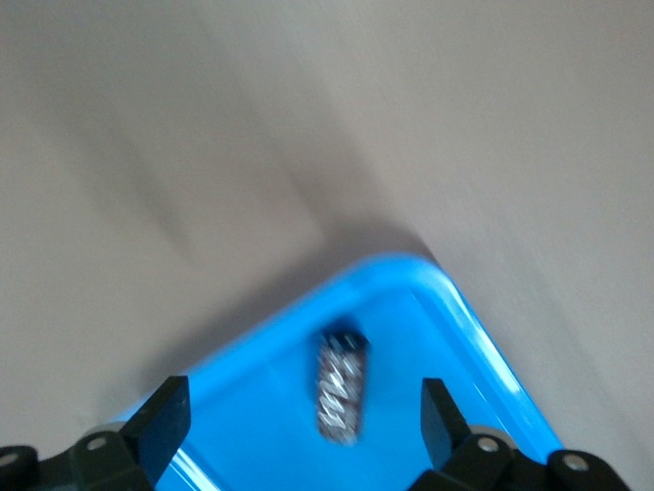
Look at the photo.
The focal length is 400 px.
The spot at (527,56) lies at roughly 8 inches from the camera.
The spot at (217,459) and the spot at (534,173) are 11 inches apart.
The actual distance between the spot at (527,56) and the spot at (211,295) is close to 9 inches.
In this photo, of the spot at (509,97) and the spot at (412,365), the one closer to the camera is the spot at (509,97).
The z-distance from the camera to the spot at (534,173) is 8 inches.
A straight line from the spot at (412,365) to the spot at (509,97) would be 6 inches long.
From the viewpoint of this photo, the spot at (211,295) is 10 inches away.
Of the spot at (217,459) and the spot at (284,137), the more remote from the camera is the spot at (217,459).
